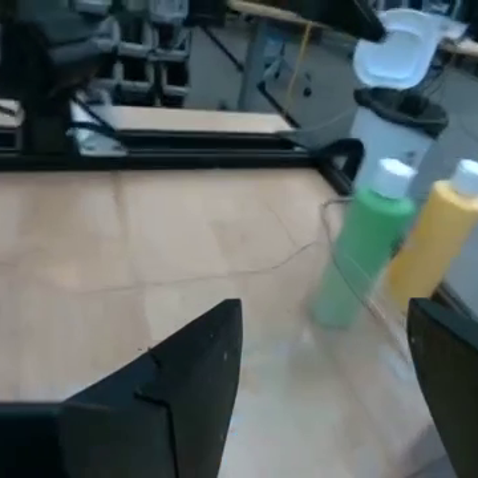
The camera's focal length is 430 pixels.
The yellow bottle located at x=456, y=206 left or right of gripper?

right

Quick check: is the end effector to the right of the green bottle located at x=381, y=210? Yes or no?

no

Would advancing the gripper 7 inches along its pointing direction leave the fingertips short of the point level with the yellow bottle located at x=456, y=206? Yes or no?

yes

